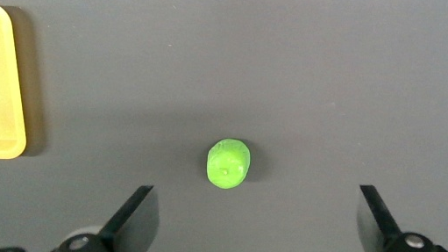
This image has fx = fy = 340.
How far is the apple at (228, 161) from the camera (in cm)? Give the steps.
Actual size ≈ 8.2 cm
Opposite edges: (228, 139), (228, 189)
Size in pixels = 189 - 139 = 50 px
Depth = focal length * actual size / size in pixels = 340 * 8.2 / 50 = 55.8 cm
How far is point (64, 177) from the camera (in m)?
0.620
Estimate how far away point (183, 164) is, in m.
0.612
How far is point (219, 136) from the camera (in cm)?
60.0
